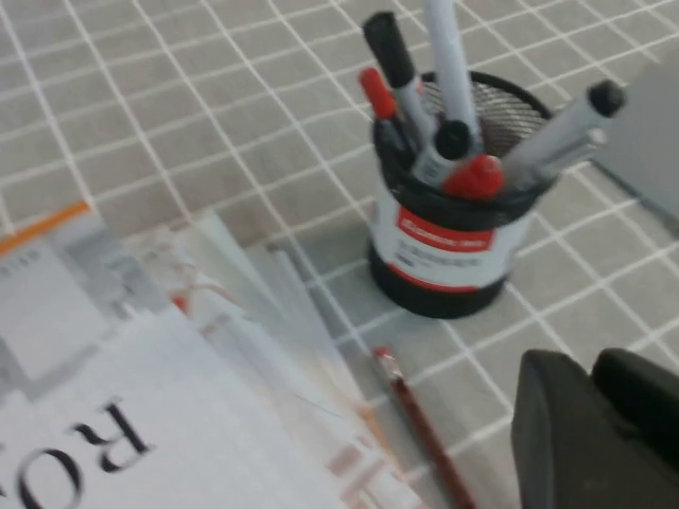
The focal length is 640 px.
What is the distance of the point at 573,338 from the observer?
1.146 ft

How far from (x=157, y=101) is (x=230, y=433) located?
0.276 meters

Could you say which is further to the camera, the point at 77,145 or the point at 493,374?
the point at 77,145

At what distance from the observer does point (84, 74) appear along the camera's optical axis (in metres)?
0.463

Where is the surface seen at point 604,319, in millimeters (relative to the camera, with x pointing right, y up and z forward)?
(149, -31, 357)

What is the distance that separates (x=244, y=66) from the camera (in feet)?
1.564

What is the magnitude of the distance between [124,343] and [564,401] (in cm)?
22.6

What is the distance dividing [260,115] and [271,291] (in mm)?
157

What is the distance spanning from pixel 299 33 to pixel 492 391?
32.0 centimetres

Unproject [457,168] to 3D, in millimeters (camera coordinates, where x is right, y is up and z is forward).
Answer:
(49, 38, 255)

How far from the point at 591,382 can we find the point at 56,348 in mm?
240

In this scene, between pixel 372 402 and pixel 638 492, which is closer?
pixel 638 492

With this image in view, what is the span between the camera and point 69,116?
0.438 m

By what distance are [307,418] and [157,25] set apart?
357 mm

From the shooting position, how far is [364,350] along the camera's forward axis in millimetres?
341

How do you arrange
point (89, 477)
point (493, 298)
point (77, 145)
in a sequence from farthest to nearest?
point (77, 145) > point (493, 298) > point (89, 477)

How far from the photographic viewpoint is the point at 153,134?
16.99 inches

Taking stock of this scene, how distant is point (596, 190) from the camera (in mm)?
415

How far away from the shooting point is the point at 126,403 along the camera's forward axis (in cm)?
26.5

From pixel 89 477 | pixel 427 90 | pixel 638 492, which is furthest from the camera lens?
pixel 427 90

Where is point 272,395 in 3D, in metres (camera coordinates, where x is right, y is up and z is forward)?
(-0.027, -0.058, 0.285)

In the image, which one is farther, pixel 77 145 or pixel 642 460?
pixel 77 145

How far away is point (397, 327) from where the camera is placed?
0.350 metres
